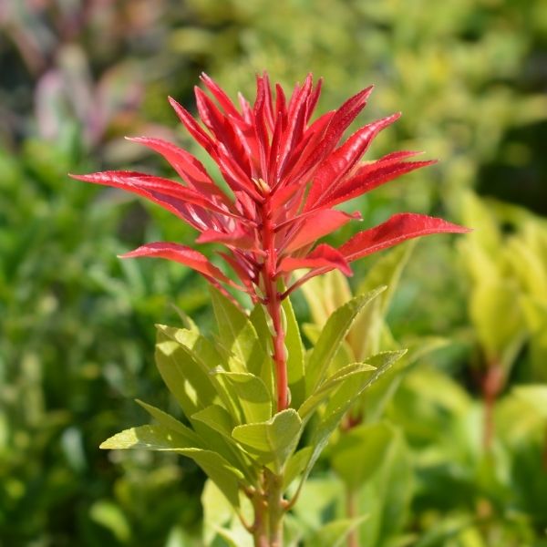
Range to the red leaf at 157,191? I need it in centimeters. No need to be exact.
41 centimetres
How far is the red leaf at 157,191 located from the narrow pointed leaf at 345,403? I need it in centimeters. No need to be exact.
9 centimetres
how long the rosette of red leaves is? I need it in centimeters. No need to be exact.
12 centimetres
